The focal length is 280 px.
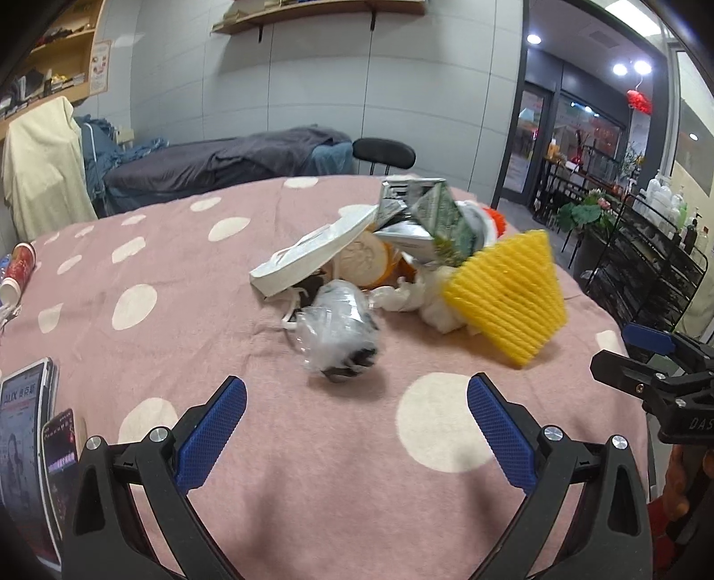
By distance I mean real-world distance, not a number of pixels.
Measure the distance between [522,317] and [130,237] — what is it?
0.596 meters

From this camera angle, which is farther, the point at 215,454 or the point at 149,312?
the point at 149,312

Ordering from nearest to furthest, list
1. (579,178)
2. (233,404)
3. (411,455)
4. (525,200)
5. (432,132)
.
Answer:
(233,404), (411,455), (432,132), (579,178), (525,200)

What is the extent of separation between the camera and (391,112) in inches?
44.82

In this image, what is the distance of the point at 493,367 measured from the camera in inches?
7.09

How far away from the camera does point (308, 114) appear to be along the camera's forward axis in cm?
125.4

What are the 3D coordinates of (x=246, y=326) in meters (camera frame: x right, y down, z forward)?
(-0.090, 0.022, 0.208)

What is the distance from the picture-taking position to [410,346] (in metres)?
0.201

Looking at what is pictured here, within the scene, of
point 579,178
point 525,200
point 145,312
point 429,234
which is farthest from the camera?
point 525,200

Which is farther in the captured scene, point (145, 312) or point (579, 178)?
point (579, 178)

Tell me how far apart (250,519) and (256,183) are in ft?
1.879

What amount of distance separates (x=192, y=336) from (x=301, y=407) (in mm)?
125

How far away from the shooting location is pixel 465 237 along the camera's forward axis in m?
0.206

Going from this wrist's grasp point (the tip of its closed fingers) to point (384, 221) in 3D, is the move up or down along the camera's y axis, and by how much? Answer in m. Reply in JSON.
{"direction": "up", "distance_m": 0.088}

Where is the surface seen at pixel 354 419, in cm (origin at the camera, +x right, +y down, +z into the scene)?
(-0.3, 7.2, 15.4)

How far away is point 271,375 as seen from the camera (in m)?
0.175

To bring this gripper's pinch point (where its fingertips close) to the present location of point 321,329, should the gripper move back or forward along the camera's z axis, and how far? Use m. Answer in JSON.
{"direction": "forward", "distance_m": 0.025}

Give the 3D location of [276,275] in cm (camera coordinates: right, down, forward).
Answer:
(-6.3, -1.8, 20.3)

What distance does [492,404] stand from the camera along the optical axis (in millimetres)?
87

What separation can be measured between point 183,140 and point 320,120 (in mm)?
1205

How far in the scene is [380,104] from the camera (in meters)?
1.128

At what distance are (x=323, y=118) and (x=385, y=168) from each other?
0.473 meters

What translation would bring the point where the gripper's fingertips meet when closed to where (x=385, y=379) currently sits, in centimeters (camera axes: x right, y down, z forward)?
(1.8, 1.8, 4.6)

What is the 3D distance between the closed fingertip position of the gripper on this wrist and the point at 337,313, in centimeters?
4.0

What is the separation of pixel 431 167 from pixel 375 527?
1446 millimetres

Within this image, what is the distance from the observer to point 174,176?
2.871 ft

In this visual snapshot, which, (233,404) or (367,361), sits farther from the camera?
(367,361)
